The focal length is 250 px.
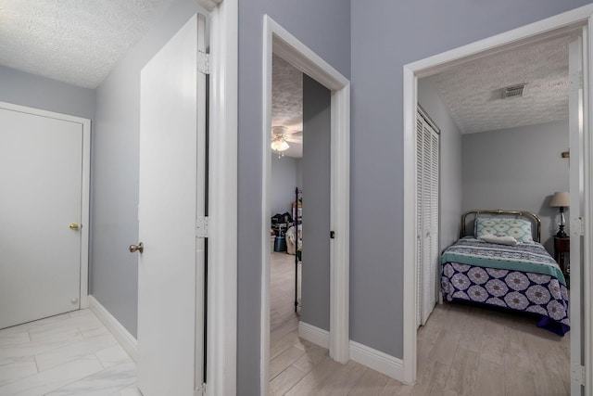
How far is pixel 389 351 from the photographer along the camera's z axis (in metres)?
1.79

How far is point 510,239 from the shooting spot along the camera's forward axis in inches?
135

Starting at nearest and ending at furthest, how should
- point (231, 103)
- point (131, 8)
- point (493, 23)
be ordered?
point (231, 103) < point (493, 23) < point (131, 8)

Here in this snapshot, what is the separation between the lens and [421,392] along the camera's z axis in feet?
5.32

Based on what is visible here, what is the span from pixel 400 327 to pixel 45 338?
303 centimetres

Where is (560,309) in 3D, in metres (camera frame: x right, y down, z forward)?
(2.48, 1.04, 2.39)

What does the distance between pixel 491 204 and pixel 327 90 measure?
4404mm

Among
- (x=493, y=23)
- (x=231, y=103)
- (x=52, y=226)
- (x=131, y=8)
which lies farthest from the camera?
(x=52, y=226)

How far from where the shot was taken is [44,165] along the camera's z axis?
8.75 ft

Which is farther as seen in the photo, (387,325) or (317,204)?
(317,204)

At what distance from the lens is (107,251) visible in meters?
2.49

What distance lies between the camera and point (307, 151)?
227 centimetres

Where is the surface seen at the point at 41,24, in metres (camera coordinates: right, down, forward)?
(-1.90, -1.29, 1.89)

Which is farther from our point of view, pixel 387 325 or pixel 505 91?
pixel 505 91

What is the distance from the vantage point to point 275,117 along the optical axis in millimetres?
4125

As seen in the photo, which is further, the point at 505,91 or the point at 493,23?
the point at 505,91

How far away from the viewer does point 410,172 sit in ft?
5.57

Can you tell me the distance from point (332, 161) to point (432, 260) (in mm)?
1830

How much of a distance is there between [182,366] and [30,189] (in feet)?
8.91

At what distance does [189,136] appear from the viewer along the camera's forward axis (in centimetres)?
119

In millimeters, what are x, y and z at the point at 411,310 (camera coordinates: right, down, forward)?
(769, 747, 1693)

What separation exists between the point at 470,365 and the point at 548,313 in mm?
1258

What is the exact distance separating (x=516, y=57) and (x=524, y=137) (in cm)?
291
